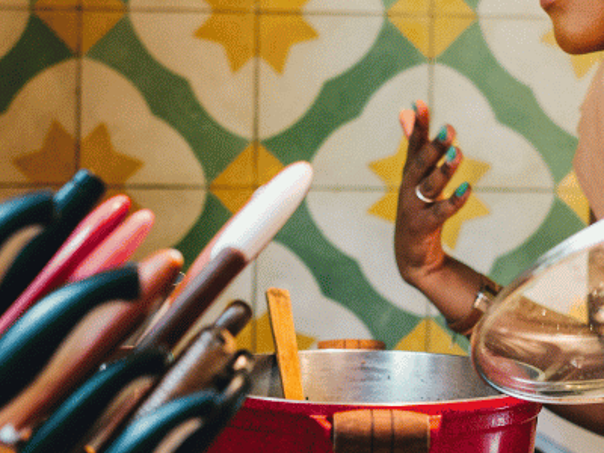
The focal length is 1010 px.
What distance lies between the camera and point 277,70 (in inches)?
65.3

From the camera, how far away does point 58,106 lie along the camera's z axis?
5.41 feet

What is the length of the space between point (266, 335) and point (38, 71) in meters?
0.57

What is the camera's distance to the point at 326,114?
65.5 inches

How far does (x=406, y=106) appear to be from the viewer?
166cm

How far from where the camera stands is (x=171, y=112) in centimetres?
165

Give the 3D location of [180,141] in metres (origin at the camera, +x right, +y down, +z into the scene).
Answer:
(-0.20, -0.14, 1.66)

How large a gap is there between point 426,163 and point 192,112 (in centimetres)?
77

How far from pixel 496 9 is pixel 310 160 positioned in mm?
400

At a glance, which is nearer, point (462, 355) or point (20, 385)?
point (20, 385)

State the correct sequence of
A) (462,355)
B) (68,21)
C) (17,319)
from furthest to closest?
1. (68,21)
2. (462,355)
3. (17,319)

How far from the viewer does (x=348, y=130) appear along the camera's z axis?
1.67 m

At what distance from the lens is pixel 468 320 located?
1027 mm

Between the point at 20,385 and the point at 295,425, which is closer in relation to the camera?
the point at 20,385

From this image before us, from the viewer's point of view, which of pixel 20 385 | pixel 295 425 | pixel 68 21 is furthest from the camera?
pixel 68 21

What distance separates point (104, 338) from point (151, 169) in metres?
1.22

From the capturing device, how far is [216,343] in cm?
50

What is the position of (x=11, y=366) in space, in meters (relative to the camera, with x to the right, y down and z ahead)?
(-0.12, 0.06, 0.42)

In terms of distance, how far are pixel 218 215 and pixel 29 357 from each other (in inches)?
49.5

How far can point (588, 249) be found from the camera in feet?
1.66

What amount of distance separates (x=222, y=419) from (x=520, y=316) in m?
0.21

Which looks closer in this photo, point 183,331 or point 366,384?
point 183,331

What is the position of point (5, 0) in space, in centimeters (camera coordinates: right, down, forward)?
(-48, -37, 163)
